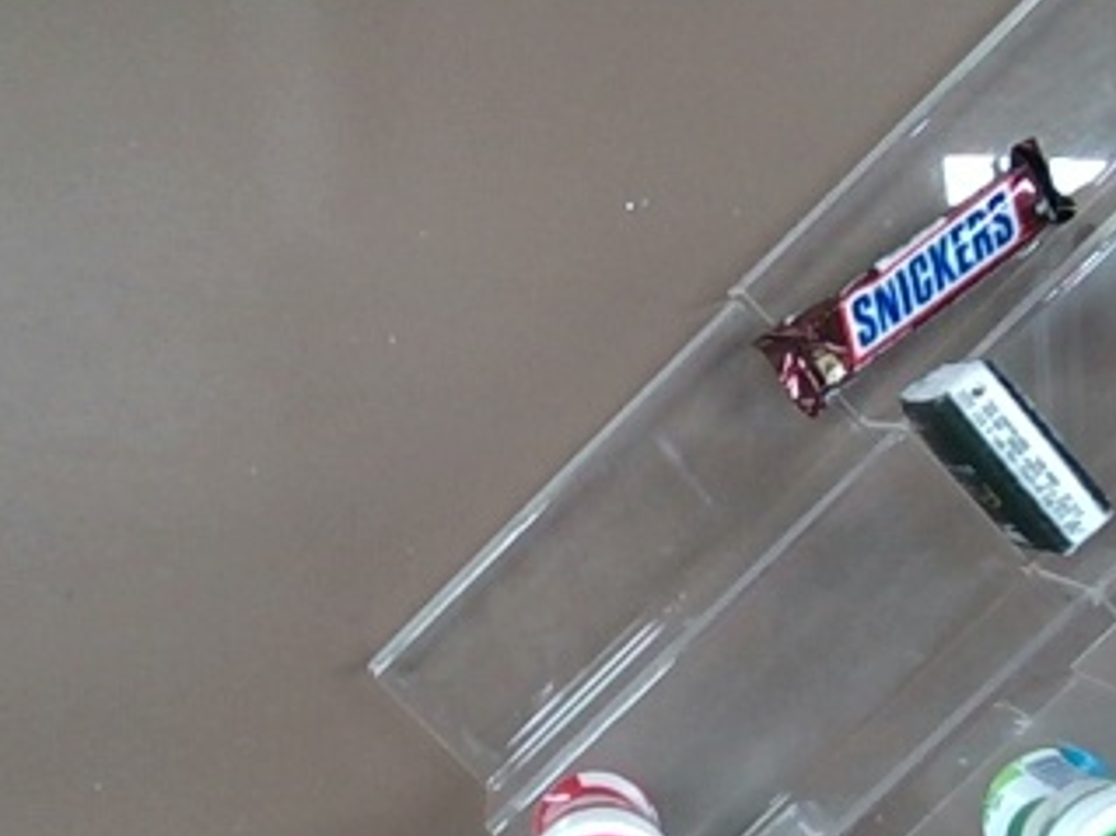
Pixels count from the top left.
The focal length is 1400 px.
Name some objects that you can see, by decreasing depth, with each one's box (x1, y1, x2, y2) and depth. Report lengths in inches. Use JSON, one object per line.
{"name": "chocolate bar", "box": [759, 140, 1074, 416], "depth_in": 20.9}
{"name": "chocolate bar", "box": [903, 360, 1113, 553], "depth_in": 18.0}

